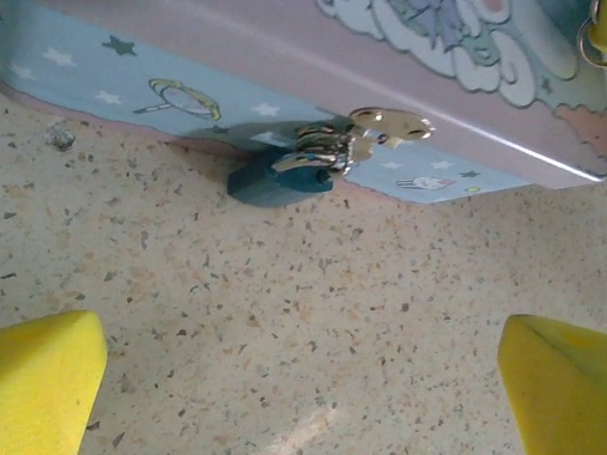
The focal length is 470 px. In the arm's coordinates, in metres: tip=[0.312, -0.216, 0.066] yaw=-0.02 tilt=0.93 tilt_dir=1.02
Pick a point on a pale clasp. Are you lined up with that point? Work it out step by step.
Pale clasp: pixel (389, 127)
Going straight down, the gripper lands at: (195, 326)
Offset right in the picture ≈ 0.019 m
Offset up in the picture ≈ 0.046 m
Picture right, in the arm's axes = (cos(yaw), sin(yaw)) = (cos(-0.02), sin(-0.02)) = (1.000, -0.020)
Picture up, in the arm's axes = (-sin(yaw), cos(yaw)) = (0.020, 1.000)
Move = offset right × picture right + offset up × picture up = 0.019 × (1.000, -0.020) + 0.046 × (0.020, 1.000) = (0.020, 0.046) m
Target = tip + move = (0.312, -0.216) + (0.020, 0.046) = (0.332, -0.170) m
Distance to move = √(0.020² + 0.046²) = 0.050 m
Lined up (within 0.02 m)? 0.050 ≥ 0.02, so no
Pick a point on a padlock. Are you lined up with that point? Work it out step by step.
Padlock: pixel (274, 180)
Going straight down, the gripper lands at: (195, 326)
Offset right in the picture ≈ 0.009 m
Offset up in the picture ≈ 0.040 m
Picture right, in the arm's axes = (cos(yaw), sin(yaw)) = (cos(-0.02), sin(-0.02)) = (1.000, -0.020)
Picture up, in the arm's axes = (-sin(yaw), cos(yaw)) = (0.020, 1.000)
Move = offset right × picture right + offset up × picture up = 0.009 × (1.000, -0.020) + 0.040 × (0.020, 1.000) = (0.010, 0.040) m
Target = tip + move = (0.312, -0.216) + (0.010, 0.040) = (0.322, -0.176) m
Distance to move = √(0.010² + 0.040²) = 0.041 m
Lined up (within 0.02 m)? 0.041 ≥ 0.02, so no
